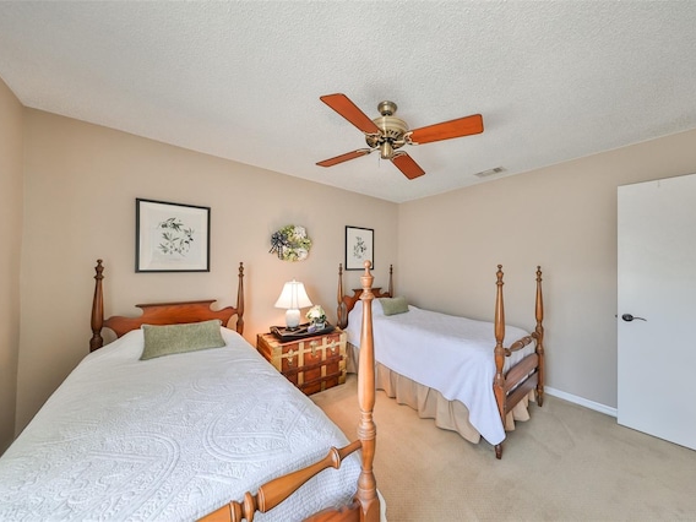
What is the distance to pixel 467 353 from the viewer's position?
2.14 metres

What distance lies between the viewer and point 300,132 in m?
2.24

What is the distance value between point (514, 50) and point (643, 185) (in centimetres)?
189

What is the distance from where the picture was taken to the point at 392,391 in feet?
9.16

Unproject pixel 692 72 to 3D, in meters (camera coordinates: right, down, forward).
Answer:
(2.00, -1.09, 1.40)

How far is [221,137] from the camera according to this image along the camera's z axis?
2.42m

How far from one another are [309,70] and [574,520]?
293 cm

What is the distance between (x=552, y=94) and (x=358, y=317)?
109 inches

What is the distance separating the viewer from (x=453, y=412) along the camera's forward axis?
218 centimetres

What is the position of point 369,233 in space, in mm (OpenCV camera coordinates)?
(363, -426, 4082)

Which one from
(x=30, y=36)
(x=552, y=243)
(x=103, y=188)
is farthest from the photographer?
(x=552, y=243)

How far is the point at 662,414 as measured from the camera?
77.9 inches

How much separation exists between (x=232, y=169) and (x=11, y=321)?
1.98 meters

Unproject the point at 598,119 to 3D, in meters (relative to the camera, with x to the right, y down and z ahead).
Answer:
(1.91, -1.07, 1.88)

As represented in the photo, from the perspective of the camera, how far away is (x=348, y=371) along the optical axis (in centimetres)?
343

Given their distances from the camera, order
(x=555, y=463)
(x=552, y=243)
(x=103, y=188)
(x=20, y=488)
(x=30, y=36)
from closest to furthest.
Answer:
(x=20, y=488) → (x=30, y=36) → (x=555, y=463) → (x=103, y=188) → (x=552, y=243)

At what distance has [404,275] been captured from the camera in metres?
4.44

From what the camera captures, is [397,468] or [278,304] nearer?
[397,468]

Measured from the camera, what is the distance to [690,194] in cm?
189

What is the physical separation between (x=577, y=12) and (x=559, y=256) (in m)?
2.32

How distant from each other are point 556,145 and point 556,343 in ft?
6.68

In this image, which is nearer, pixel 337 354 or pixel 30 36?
pixel 30 36

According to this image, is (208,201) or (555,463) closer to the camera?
(555,463)
